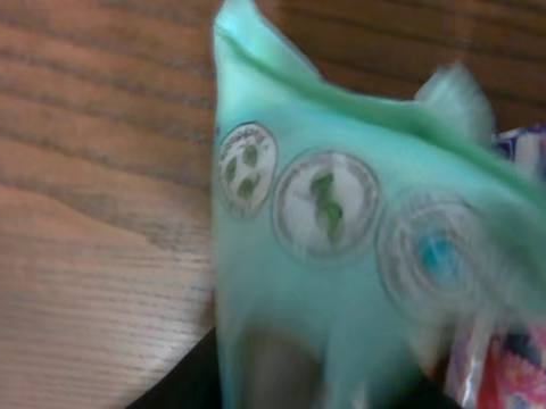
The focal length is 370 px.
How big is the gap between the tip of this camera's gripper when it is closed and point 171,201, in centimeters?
5.7

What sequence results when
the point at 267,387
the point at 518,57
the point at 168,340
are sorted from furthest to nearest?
the point at 168,340 → the point at 518,57 → the point at 267,387

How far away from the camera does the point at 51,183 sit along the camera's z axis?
121 millimetres

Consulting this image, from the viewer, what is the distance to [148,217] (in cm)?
12.2

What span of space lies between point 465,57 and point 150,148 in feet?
0.330

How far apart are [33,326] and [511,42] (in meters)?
0.182

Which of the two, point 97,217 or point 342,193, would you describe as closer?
point 342,193

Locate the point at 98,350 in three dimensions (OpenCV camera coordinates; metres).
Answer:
(-0.062, 0.052, 0.133)

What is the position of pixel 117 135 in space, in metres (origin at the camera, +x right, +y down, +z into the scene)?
(-0.048, -0.021, 0.117)

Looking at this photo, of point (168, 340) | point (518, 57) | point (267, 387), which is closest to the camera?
point (267, 387)

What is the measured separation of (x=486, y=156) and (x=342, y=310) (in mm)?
53

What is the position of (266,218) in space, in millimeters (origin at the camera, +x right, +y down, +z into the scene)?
(-1, 3, 80)

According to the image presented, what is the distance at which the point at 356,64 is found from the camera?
0.110 metres

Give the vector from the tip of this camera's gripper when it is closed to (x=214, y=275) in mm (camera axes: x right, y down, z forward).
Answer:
(-24, -10, 31)

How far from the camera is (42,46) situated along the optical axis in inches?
4.39

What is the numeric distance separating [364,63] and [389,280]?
0.067 metres

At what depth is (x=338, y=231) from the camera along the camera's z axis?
78 mm

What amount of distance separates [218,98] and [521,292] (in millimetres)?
96

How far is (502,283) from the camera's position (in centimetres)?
8.4

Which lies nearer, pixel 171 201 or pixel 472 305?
pixel 472 305

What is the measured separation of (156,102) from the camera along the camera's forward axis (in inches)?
4.49

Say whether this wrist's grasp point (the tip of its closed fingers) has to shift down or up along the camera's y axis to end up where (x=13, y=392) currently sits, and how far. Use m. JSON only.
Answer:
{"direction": "down", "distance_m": 0.034}

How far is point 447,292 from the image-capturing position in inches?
3.22

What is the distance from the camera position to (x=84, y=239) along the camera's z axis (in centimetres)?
12.4

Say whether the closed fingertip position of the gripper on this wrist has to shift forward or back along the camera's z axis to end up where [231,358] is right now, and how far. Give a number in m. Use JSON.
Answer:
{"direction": "back", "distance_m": 0.020}

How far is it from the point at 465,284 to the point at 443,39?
0.073 m

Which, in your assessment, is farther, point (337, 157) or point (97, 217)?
point (97, 217)
